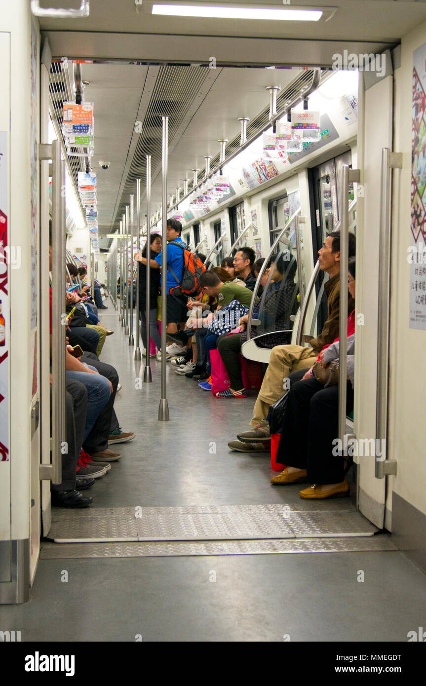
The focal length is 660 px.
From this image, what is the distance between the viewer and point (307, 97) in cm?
561

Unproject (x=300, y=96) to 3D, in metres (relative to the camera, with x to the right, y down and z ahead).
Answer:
(0.74, -2.08, 5.55)

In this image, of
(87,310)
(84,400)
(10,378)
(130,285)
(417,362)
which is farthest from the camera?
(130,285)

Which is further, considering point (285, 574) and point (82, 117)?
point (82, 117)

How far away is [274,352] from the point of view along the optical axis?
468 cm

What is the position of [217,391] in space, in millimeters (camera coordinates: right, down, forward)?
(48, 528, 7141)

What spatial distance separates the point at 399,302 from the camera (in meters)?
3.14

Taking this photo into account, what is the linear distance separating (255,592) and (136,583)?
0.49 m

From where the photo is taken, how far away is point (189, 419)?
5984 mm

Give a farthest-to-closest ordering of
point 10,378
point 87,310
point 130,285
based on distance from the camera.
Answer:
point 130,285, point 87,310, point 10,378

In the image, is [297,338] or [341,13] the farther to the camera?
[297,338]

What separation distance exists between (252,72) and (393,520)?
428cm

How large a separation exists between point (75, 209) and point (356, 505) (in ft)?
53.1

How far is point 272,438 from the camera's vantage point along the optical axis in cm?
435

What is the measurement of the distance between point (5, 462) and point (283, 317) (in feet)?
14.8

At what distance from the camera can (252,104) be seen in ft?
23.2

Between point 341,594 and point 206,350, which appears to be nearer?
point 341,594

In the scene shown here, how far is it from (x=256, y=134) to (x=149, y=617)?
6.04 metres

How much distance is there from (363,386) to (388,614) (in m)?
1.26

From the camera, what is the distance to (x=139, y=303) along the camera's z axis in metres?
9.54

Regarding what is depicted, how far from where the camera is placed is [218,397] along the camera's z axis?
704cm

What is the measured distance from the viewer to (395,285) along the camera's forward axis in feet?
10.4

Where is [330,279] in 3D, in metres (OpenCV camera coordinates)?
(0.77, -0.42, 4.29)
